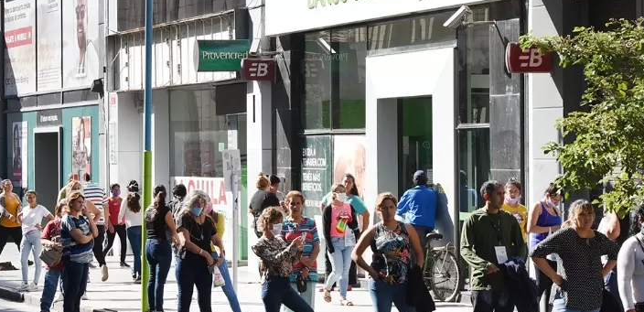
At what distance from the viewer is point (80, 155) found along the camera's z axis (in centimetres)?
3243

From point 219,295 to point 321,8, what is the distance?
4.95m

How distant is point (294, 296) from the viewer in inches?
534

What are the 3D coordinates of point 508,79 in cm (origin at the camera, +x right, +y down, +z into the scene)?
(249, -103, 1802)

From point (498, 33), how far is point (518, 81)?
803mm

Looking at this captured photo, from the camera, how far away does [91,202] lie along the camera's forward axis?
22519 mm

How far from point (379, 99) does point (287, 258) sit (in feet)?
26.2

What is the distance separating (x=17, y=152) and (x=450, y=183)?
803 inches

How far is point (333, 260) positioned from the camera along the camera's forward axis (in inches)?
750

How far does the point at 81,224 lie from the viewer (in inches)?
672

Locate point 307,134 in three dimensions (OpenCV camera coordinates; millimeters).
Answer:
(-244, -362, 23189)

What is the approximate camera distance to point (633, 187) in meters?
10.4

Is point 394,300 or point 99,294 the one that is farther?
point 99,294

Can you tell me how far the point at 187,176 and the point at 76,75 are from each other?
19.2 ft

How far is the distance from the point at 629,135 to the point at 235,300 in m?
7.14

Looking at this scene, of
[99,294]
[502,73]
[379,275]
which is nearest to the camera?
[379,275]

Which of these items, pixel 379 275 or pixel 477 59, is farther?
pixel 477 59

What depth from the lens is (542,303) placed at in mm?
16629

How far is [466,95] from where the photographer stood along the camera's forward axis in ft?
62.6

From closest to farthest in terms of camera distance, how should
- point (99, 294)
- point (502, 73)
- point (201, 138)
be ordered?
point (502, 73), point (99, 294), point (201, 138)

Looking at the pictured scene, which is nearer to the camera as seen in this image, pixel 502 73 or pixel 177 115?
pixel 502 73

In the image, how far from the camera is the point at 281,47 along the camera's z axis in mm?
23627

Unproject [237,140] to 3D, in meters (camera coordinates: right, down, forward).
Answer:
(-1.63, -0.30, 26.01)
